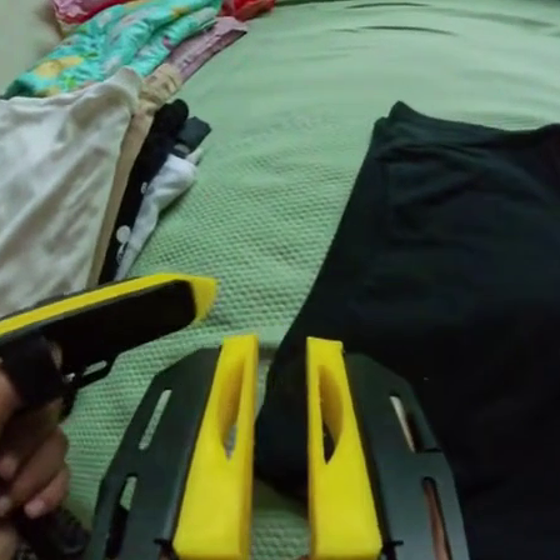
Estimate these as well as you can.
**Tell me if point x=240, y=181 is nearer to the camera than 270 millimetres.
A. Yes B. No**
B

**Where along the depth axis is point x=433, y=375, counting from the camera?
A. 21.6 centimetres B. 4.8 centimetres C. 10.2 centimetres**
A

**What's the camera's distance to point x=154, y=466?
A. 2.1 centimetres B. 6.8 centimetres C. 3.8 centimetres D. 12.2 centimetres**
B

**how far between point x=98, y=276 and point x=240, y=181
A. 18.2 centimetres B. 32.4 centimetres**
A

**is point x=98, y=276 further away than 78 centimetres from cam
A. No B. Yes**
A

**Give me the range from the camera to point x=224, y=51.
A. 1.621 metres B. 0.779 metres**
B

